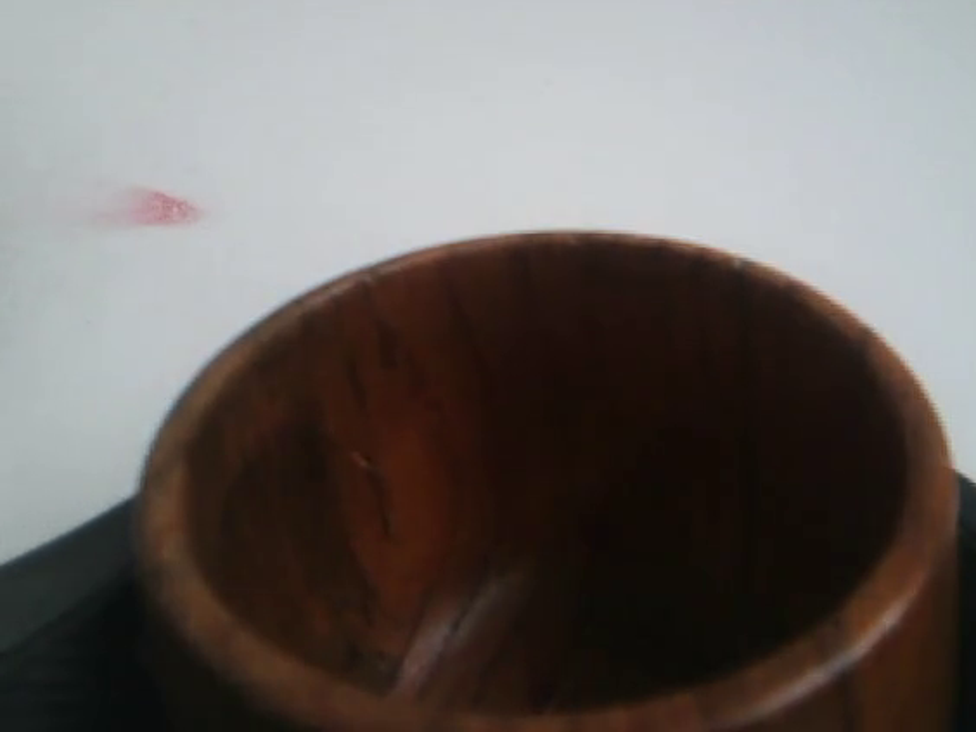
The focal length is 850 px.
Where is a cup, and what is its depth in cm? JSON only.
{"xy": [554, 475], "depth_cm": 12.2}
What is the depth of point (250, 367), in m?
0.094
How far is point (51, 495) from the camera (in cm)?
15.5
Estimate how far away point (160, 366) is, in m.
0.177
